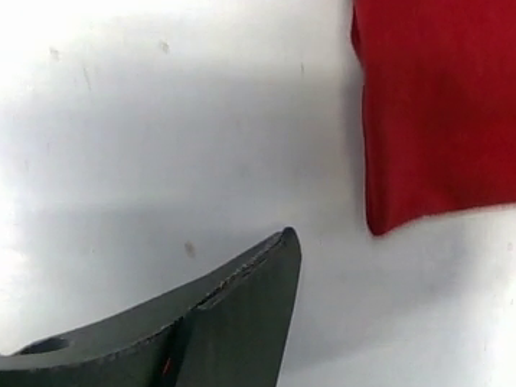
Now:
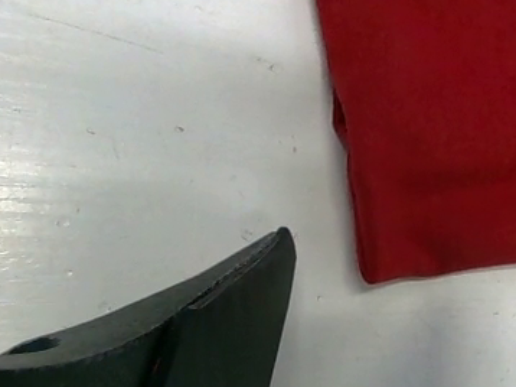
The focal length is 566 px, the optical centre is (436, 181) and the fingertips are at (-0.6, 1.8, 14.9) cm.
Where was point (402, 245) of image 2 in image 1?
[415, 194]
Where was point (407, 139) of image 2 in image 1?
[435, 70]
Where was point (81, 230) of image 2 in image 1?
[54, 171]
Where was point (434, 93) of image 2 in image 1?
[476, 9]
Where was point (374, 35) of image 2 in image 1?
out of view
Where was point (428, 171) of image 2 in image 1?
[456, 108]
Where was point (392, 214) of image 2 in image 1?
[409, 159]
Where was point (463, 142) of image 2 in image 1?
[502, 74]
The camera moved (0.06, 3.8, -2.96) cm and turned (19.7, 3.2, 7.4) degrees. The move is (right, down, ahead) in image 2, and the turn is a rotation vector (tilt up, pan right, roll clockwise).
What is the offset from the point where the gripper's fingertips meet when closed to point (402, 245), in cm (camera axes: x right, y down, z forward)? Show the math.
Same point in image 1: (415, 194)
Lens distortion: small
With the camera's turn undone = (415, 194) rotated by (-19.7, -3.2, -7.4) degrees = (396, 403)
Disparity in y = 403 - 245 = 158 px
Pixels from centre = 403 - 181 = 222 px
Depth = (focal length × move down - pixels from centre × move ahead) / disparity = (566 × 3.8 - 222 × (-2.96)) / 158 = (2150.8 - (-657.12)) / 158 = 2807.92 / 158 = 17.8 cm
Right of the camera = (x - centre x) × depth / focal length = (402 - 436) × 17.8 / 566 = -1.1 cm
Down from the camera = (y - centre y) × depth / focal length = (245 - 181) × 17.8 / 566 = 2.0 cm
Offset = (right, down, depth) - fingertips = (-1.1, 2.0, 17.8) - (-0.6, 1.8, 14.9) = (-0.5, 0.2, 2.9) cm
Would closing now pinch that exact spot? no
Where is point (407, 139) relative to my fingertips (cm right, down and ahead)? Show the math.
Same point in image 1: (435, 70)
Lens distortion: small
With the camera's turn undone = (435, 70) rotated by (-19.7, -3.2, -7.4) degrees = (402, 269)
Disparity in y = 269 - 139 = 130 px
Pixels from centre = 269 - 181 = 88 px
Depth = (focal length × move down - pixels from centre × move ahead) / disparity = (566 × 3.8 - 88 × (-2.96)) / 130 = (2150.8 - (-260.48)) / 130 = 2411.28 / 130 = 18.5 cm
Right of the camera = (x - centre x) × depth / focal length = (407 - 436) × 18.5 / 566 = -0.9 cm
Down from the camera = (y - centre y) × depth / focal length = (139 - 181) × 18.5 / 566 = -1.4 cm
Offset = (right, down, depth) - fingertips = (-0.9, -1.4, 18.5) - (-0.6, 1.8, 14.9) = (-0.3, -3.2, 3.6) cm
Would closing now pinch that exact spot? no
